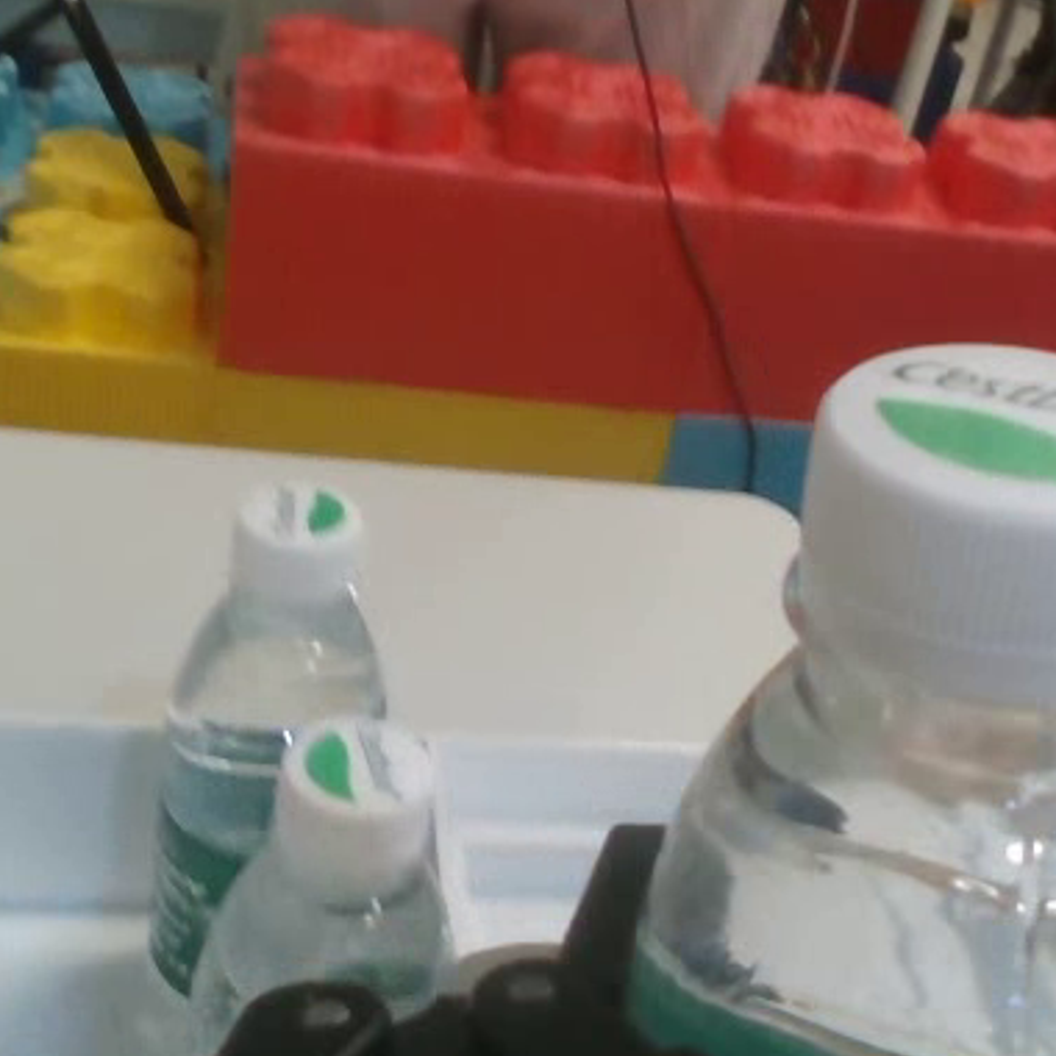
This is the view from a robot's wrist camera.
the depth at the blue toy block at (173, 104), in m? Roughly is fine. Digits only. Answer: 1.31
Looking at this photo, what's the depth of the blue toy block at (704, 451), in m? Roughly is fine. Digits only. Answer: 1.14
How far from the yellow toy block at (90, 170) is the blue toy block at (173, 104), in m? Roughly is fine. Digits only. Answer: 0.16
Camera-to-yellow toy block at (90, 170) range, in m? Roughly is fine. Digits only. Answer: 1.17
